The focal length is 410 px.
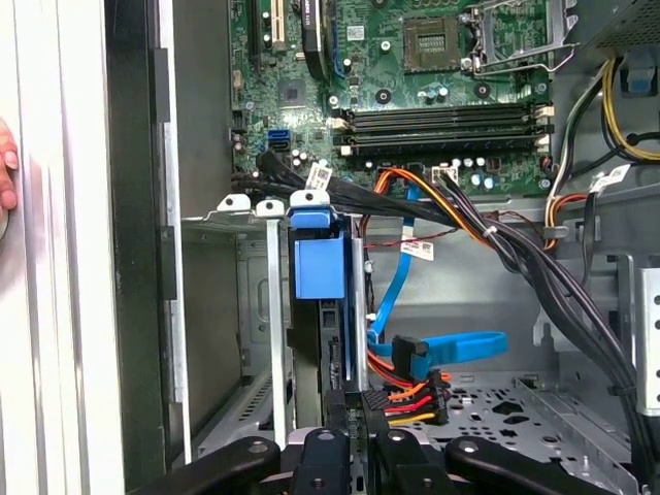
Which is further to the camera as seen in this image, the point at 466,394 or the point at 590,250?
the point at 466,394

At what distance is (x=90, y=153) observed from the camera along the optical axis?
1.169ft

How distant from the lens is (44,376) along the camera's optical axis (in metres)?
0.36

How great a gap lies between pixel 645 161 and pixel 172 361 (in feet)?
1.02

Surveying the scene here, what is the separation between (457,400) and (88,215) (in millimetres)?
342

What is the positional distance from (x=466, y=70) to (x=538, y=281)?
0.18 metres

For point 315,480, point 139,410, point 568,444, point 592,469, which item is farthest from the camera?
point 568,444

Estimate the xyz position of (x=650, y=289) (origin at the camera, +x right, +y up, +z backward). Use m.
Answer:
(0.131, -0.015, -0.165)

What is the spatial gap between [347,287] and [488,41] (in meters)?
0.24

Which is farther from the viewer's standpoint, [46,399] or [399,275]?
[46,399]

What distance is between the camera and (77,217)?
1.175 feet

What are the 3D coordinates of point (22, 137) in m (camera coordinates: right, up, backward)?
(-0.272, 0.102, -0.361)

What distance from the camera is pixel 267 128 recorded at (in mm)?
322

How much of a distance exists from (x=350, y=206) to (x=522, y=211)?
14.6cm

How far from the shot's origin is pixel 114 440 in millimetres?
357

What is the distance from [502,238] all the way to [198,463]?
8.70 inches

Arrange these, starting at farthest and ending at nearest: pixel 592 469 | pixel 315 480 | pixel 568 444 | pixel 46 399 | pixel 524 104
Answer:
pixel 46 399 → pixel 524 104 → pixel 568 444 → pixel 592 469 → pixel 315 480

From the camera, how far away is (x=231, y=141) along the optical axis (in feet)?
1.04

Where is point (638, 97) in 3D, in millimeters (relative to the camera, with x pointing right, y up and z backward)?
(238, 118, -309)

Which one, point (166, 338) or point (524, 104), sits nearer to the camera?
point (166, 338)

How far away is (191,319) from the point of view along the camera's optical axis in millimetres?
230

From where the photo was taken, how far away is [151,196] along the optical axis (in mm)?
170

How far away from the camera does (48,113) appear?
0.36 m
